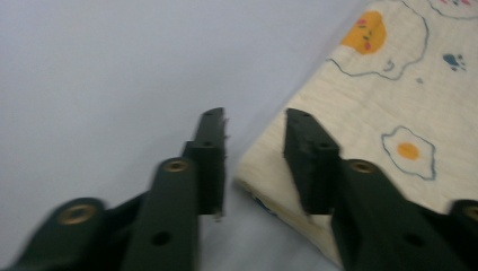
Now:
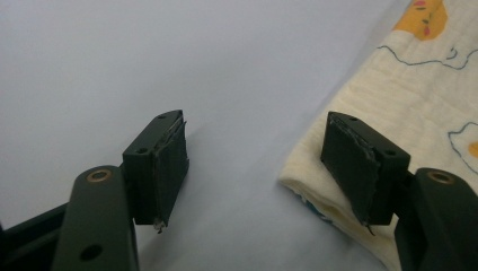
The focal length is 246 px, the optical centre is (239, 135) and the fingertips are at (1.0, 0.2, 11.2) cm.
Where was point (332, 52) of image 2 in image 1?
[290, 64]
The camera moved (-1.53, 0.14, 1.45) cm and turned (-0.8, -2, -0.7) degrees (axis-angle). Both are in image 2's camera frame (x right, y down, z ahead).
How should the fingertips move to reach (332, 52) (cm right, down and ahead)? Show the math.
In image 1: (290, 64)
Lens distortion: small
Without the rotation = (290, 64) rotated by (0.8, 2, 0.7) degrees = (300, 60)
Shift in x = 300 - 332 = -32 px
Pixels from centre = 300 - 239 = 61 px
Depth = (focal length * move right - pixels from centre * move ahead) / shift = (246 * (-1.53) - 61 * 1.45) / (-32) = (-376.38 - 88.45) / (-32) = -464.83 / (-32) = 14.5 cm
Right of the camera = (x - centre x) * depth / focal length = (332 - 239) * 14.5 / 246 = 5.5 cm
Down from the camera = (y - centre y) * depth / focal length = (52 - 135) * 14.5 / 246 = -4.9 cm
Offset = (right, down, depth) - fingertips = (5.5, -4.9, 14.5) - (1.0, 0.2, 11.2) = (4.5, -5.1, 3.3) cm
Is that point where the fingertips would close? no
